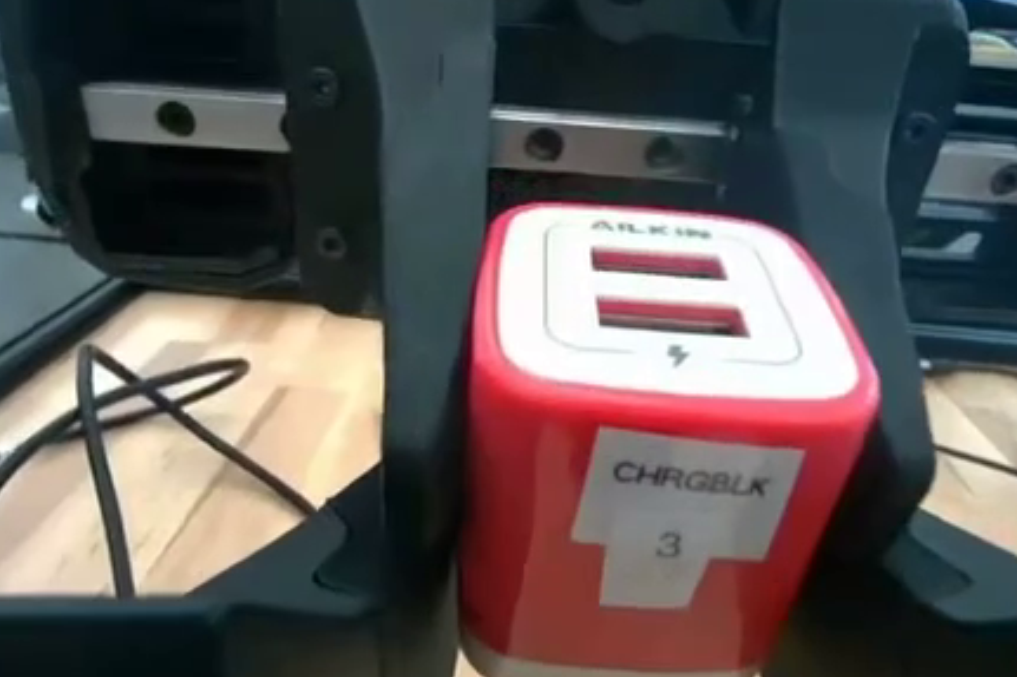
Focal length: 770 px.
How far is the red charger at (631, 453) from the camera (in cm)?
5.9
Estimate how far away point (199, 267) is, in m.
0.137
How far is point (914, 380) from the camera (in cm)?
6.6
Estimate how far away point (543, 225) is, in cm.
6.9
